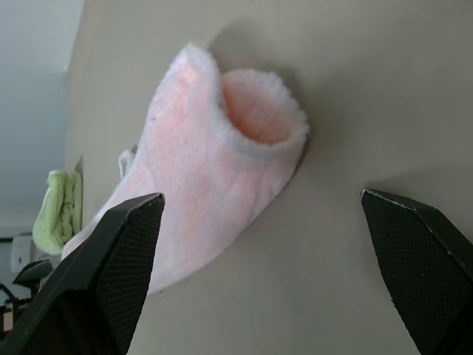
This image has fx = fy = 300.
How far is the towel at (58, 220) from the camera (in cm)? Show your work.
Actual size ≈ 15.7 cm
Opposite edges: (49, 253), (73, 172)
Size in the image = √((73 − 49)² + (253 − 172)²) = 84 px
Depth = focal length × actual size ÷ size in the image = 300 × 15.7 ÷ 84 = 56.1 cm
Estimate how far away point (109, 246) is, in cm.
6.3
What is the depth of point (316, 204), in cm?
11.7
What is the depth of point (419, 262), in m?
0.070
